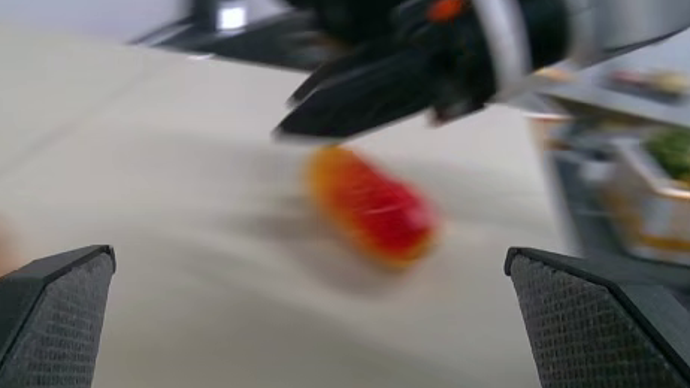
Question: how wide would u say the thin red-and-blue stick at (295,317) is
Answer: This image doesn't seem to have a thin red-and-blue stick in it.

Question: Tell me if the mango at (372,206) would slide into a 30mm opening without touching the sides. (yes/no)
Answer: No

